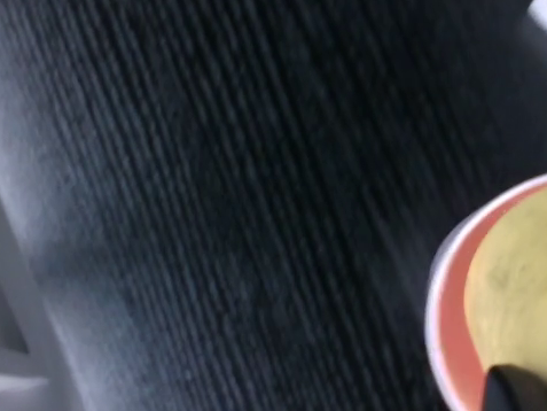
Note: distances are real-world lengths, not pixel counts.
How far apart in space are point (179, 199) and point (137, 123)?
32mm

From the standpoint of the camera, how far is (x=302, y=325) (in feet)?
0.825

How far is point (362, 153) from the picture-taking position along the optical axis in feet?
0.810

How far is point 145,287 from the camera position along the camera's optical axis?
25.7 cm

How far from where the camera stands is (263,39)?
0.816 feet

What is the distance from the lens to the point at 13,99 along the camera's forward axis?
0.260 m

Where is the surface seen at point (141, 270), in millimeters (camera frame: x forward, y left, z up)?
(257, 49, -24)

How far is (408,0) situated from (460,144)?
5.3cm

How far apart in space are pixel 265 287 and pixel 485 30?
118 millimetres

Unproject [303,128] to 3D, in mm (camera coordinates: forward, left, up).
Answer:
(249, -11, 28)

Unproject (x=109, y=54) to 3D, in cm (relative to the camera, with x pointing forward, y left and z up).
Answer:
(25.5, 6.0, 5.5)

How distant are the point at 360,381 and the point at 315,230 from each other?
0.187ft

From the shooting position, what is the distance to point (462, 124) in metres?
0.244

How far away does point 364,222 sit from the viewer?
249mm

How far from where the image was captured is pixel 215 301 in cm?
25.3

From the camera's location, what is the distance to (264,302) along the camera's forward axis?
0.252m

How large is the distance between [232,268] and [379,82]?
8.5cm

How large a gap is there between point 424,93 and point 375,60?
21 millimetres
